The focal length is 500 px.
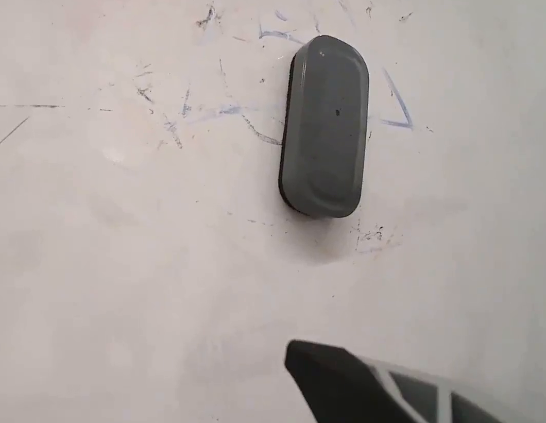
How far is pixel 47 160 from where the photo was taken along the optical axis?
252 millimetres

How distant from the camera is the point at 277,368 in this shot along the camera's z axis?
1.086 ft

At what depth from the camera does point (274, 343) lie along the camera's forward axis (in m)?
0.33

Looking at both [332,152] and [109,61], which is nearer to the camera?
[109,61]

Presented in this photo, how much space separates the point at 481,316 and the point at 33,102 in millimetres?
408

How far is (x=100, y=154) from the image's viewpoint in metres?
0.27

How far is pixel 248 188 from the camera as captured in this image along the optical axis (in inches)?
13.09

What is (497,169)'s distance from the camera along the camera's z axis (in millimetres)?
510

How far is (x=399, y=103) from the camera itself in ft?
1.42

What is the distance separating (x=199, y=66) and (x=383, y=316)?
0.739 feet

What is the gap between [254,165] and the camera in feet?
1.11

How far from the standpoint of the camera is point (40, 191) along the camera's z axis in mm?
248

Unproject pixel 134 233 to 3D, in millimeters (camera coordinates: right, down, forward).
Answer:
(-75, 13, 280)

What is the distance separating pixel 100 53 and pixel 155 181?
82 millimetres

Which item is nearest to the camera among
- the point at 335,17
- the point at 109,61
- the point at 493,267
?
the point at 109,61

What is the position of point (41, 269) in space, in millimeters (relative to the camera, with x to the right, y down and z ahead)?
(-118, 31, 244)

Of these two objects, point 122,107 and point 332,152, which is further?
point 332,152

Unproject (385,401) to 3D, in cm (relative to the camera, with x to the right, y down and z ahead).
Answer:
(1.9, 3.1, 8.7)

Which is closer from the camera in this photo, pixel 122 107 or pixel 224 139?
pixel 122 107

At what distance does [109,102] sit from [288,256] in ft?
0.51

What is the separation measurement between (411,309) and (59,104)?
30.3 cm

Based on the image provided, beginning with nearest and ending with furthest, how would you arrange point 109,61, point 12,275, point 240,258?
1. point 12,275
2. point 109,61
3. point 240,258

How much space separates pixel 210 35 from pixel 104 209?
0.14 meters
